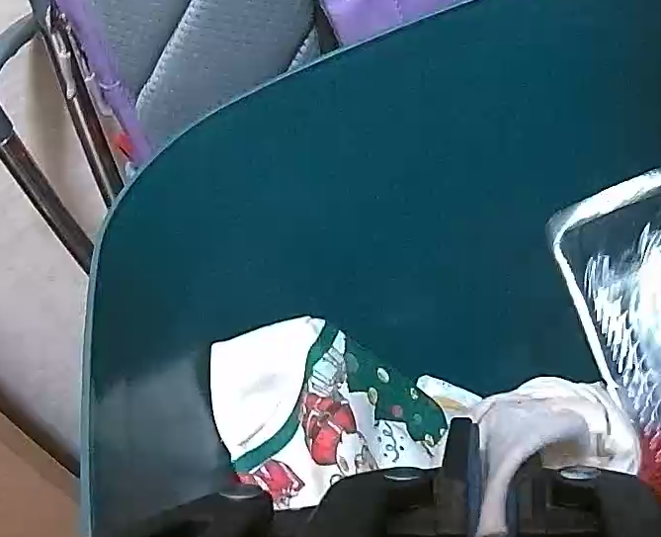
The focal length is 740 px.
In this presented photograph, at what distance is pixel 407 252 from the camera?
0.31m

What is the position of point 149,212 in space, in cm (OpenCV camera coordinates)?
(-6.4, -1.9, 25.4)

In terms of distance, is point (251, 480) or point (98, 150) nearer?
point (251, 480)

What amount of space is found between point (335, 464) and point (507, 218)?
0.418 ft

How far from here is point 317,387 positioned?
26.8 cm

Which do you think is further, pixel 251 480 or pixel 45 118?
pixel 45 118

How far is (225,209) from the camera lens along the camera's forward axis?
10.81 inches

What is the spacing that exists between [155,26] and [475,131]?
146 millimetres

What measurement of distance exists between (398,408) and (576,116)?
0.452ft

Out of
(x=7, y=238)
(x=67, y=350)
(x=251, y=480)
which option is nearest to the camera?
(x=251, y=480)

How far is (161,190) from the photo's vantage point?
25.8cm

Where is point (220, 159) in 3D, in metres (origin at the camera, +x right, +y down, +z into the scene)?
(-0.041, -0.039, 0.268)

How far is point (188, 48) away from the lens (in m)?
0.31

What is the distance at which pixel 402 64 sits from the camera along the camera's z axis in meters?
0.27

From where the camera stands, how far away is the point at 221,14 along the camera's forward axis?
0.30 m

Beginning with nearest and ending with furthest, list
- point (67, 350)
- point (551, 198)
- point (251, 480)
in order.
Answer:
1. point (251, 480)
2. point (551, 198)
3. point (67, 350)

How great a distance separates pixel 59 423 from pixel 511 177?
62.9 cm

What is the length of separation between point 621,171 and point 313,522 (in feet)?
0.81

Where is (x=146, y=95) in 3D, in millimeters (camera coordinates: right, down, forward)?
(-86, -78, 327)

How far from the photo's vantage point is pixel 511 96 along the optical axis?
0.28m

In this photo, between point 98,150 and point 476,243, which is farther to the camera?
point 98,150

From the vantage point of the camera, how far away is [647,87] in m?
0.26

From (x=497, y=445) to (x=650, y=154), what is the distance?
0.20 metres
